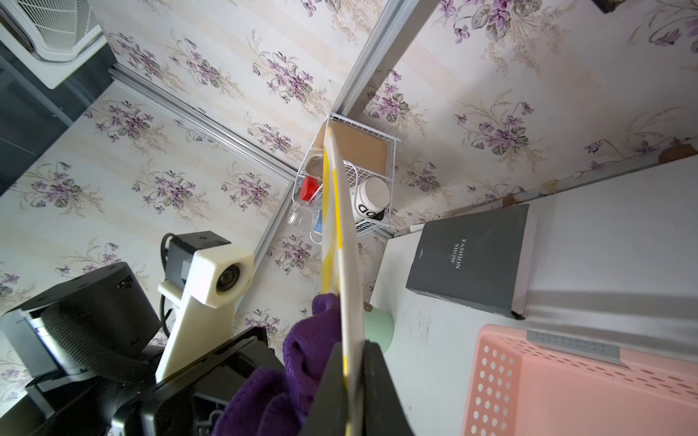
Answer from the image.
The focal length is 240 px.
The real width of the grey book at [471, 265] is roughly 173 millimeters.
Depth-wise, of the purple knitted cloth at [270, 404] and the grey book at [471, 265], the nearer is the purple knitted cloth.
